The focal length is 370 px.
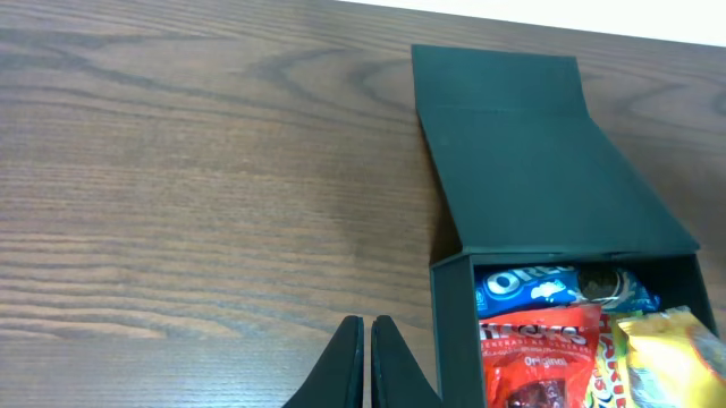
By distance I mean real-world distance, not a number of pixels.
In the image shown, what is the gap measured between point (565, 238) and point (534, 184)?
2.40 inches

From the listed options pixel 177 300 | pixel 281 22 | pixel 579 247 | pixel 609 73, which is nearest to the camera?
pixel 579 247

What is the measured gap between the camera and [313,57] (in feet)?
1.26

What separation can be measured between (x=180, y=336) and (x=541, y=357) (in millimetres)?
280

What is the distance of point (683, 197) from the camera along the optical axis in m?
0.40

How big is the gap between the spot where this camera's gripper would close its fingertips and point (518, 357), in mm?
226

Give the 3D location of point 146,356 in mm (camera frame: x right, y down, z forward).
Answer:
(-171, 119, 285)

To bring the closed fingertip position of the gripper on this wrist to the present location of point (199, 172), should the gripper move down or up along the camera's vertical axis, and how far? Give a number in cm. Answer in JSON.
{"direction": "up", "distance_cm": 6.2}

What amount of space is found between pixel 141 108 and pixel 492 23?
39.2cm

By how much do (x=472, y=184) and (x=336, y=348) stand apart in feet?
0.86

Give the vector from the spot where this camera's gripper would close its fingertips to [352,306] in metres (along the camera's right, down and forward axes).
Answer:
(-0.011, 0.055, 0.224)

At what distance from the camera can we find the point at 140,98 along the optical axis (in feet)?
1.12

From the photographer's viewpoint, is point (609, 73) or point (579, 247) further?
point (609, 73)

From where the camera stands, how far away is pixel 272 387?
0.961 feet

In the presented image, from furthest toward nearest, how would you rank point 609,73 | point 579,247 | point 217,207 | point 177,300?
point 609,73
point 217,207
point 177,300
point 579,247

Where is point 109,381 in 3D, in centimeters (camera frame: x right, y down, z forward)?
(-19.5, 13.5, 27.7)

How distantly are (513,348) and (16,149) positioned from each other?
441 millimetres

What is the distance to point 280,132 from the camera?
35.4 centimetres

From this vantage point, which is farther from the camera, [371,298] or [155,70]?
[155,70]

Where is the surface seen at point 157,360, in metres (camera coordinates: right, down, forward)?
(-0.163, 0.123, 0.285)

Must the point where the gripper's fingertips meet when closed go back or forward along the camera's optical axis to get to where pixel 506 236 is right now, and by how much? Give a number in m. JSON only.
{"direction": "forward", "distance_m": 0.178}

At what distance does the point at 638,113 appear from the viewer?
42.7 centimetres

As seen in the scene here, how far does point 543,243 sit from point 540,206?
40 mm

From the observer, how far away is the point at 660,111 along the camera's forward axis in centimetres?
43.4

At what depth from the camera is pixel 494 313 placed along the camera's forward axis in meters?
0.28

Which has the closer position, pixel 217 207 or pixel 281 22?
pixel 217 207

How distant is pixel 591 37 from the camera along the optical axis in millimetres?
451
